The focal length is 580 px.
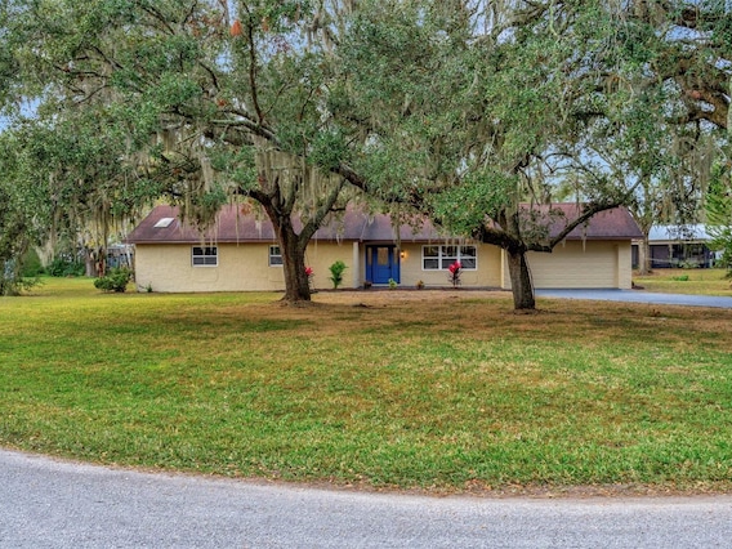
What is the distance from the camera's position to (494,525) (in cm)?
324

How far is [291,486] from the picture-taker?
3896 millimetres

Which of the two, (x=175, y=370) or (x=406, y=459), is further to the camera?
(x=175, y=370)

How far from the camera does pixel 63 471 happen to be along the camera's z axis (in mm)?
4219

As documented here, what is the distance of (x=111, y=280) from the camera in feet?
79.6

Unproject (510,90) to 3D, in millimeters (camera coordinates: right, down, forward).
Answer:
(1937, -2452, 7661)

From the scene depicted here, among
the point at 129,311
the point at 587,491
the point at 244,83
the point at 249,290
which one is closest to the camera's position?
the point at 587,491

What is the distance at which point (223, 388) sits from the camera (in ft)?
22.0

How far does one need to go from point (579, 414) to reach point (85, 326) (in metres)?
10.5

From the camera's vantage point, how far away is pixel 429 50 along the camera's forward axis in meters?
9.59

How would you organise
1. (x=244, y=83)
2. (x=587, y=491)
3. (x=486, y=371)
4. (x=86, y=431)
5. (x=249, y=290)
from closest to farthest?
(x=587, y=491) < (x=86, y=431) < (x=486, y=371) < (x=244, y=83) < (x=249, y=290)

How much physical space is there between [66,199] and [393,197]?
18.4 ft

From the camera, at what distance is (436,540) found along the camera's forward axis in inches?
120

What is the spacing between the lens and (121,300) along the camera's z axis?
19742 mm

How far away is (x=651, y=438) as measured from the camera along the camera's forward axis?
4.68 metres

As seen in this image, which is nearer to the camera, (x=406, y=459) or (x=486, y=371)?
(x=406, y=459)

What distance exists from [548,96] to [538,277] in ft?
54.6

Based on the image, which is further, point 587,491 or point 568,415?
point 568,415

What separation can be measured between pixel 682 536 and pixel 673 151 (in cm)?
669

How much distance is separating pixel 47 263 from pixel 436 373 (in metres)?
8.56

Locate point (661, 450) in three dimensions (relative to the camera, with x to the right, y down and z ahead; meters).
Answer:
(2.26, 1.35, 4.36)

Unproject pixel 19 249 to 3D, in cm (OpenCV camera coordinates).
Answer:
(-648, -47, 1098)

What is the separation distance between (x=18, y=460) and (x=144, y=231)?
21.8m
